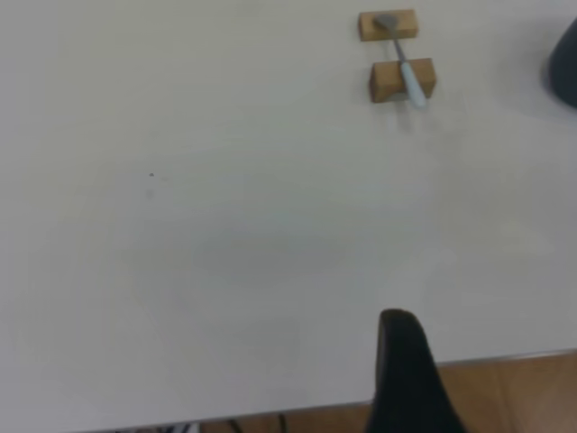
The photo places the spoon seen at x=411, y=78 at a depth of 51.2 centimetres.
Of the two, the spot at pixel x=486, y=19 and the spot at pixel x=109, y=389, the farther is the spot at pixel x=486, y=19.
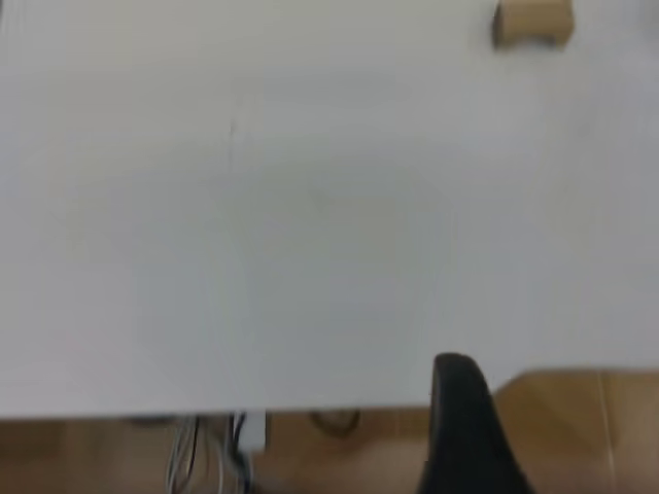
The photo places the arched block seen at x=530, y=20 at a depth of 49.4 centimetres.
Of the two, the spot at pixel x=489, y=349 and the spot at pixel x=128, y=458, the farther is the spot at pixel x=128, y=458.
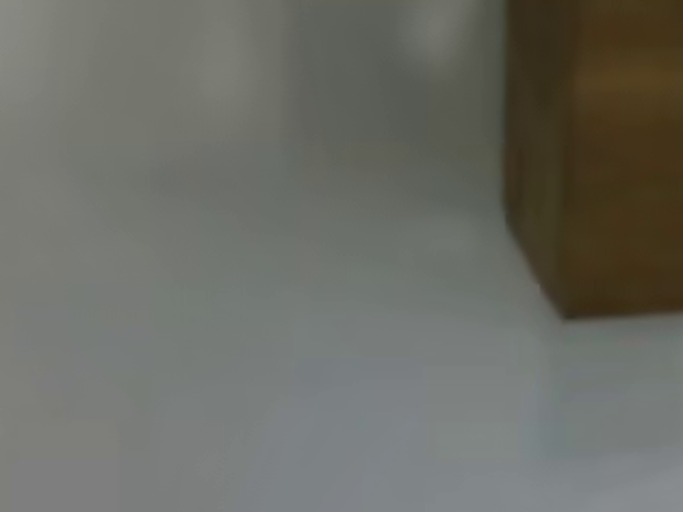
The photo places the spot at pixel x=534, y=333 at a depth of 13.2 centimetres.
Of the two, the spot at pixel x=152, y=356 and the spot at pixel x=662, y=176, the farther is the spot at pixel x=152, y=356.
